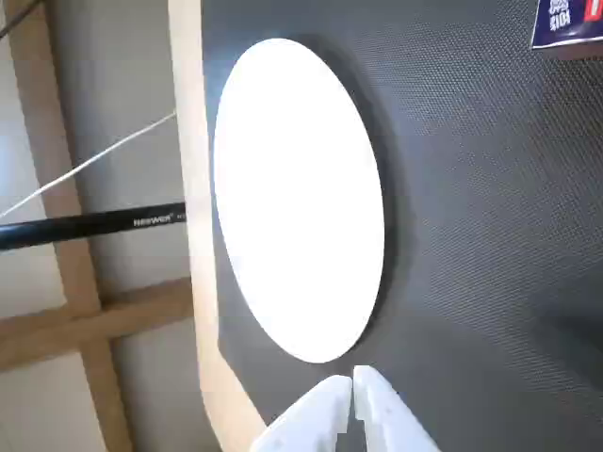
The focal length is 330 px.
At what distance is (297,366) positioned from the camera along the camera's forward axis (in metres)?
0.226

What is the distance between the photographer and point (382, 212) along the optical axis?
139mm

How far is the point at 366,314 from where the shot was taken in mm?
158

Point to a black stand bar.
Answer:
(89, 227)

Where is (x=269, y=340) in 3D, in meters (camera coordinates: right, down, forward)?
(-0.004, 0.070, 0.246)

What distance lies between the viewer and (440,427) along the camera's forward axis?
0.145 m

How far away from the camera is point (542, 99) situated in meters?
0.092

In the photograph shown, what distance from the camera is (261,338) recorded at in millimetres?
255

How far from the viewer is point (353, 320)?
16.6 centimetres

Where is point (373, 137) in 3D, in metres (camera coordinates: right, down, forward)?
(0.041, -0.046, 0.137)

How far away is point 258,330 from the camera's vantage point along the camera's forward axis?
255mm
